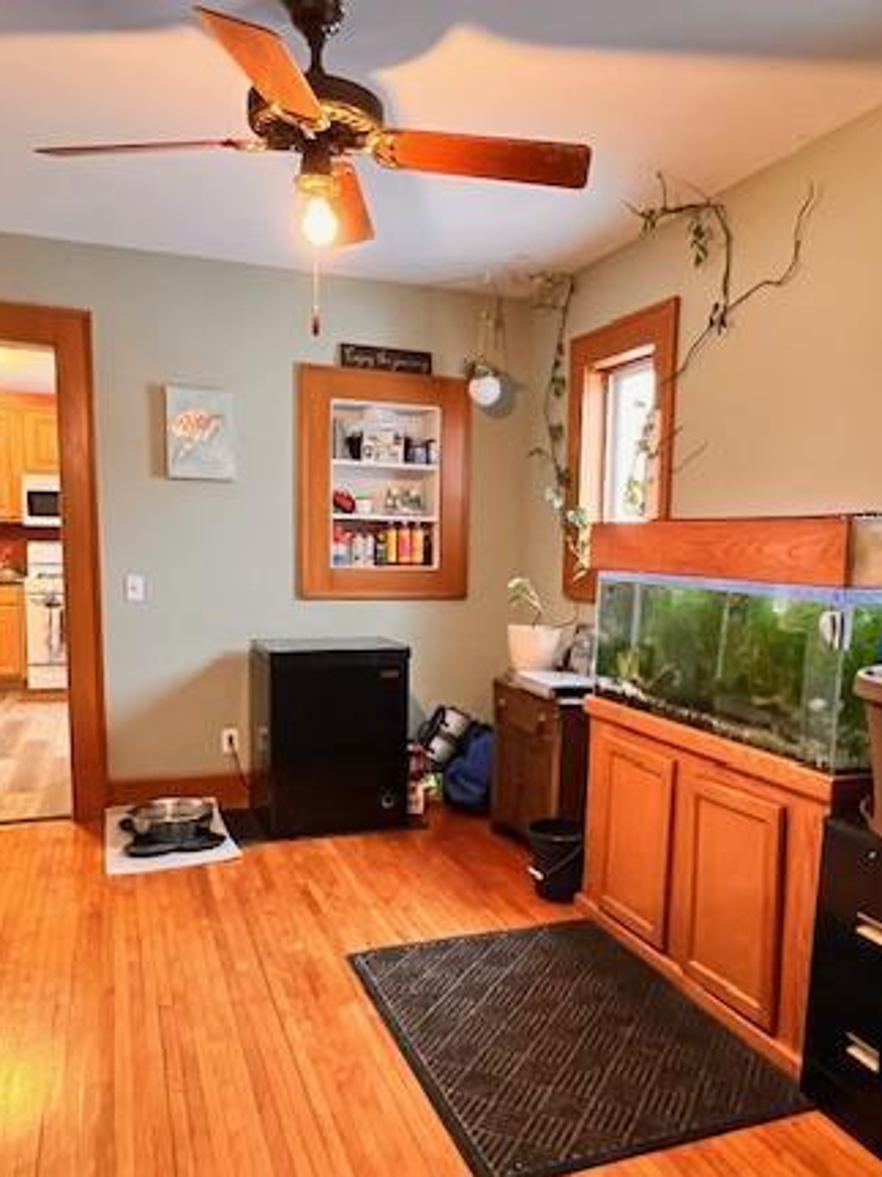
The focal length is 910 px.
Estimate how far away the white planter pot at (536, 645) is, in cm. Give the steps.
Endpoints: (506, 642), (565, 642)
Physical span: about 26.1 cm
Apparent span = 565 - 506 = 59 px
Depth = focal length * physical span / apparent span = 910 * 26.1 / 59 = 402.6 cm
